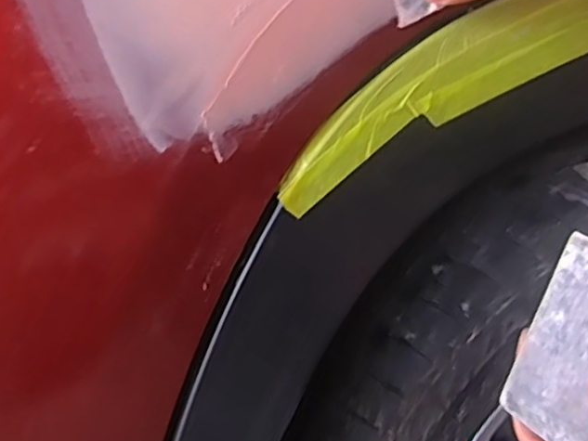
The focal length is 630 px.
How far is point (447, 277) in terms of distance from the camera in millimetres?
460

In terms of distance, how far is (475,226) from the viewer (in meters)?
0.480

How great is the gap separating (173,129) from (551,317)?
0.214 metres

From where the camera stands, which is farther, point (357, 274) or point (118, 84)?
point (357, 274)

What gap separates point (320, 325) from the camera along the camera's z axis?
458 millimetres

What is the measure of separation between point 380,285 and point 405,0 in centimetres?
25.6

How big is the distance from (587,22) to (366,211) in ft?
0.683

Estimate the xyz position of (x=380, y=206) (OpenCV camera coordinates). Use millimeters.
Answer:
(68, -12, 501)

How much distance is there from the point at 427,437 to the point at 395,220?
0.163 metres

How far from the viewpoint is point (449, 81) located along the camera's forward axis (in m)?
0.331

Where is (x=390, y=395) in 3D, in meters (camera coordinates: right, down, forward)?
(0.067, 0.122, 0.444)

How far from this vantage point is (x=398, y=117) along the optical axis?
1.075ft

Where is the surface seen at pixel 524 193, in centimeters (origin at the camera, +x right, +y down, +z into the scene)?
(17.6, -2.1, 48.7)

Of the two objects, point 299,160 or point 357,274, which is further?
point 357,274

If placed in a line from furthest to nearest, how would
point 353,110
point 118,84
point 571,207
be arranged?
point 571,207 → point 353,110 → point 118,84

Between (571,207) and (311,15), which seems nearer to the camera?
(311,15)

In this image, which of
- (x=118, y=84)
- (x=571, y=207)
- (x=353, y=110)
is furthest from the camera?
(x=571, y=207)

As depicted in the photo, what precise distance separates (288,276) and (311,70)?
0.653ft

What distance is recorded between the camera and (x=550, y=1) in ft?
1.110

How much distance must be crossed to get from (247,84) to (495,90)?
141 millimetres

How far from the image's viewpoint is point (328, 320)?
462mm

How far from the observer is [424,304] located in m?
0.456

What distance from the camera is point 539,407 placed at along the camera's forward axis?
326 millimetres
